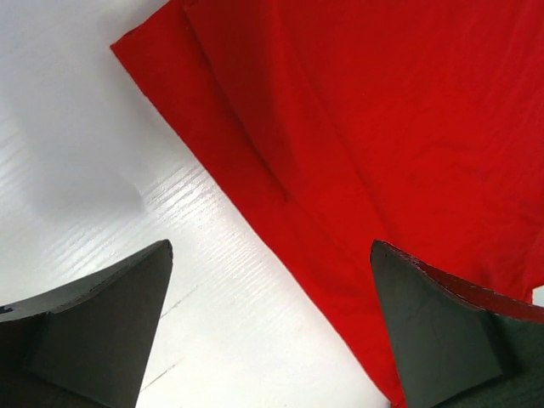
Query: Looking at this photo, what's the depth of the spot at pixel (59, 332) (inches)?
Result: Roughly 2.9 in.
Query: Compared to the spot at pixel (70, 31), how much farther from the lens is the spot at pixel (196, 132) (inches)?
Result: Depth difference is 1.5 in.
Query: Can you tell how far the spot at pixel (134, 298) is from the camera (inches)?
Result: About 4.4 in.
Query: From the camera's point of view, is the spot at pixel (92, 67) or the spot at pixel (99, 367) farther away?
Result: The spot at pixel (92, 67) is farther.
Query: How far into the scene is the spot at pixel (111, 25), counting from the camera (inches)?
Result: 5.2 in, roughly.
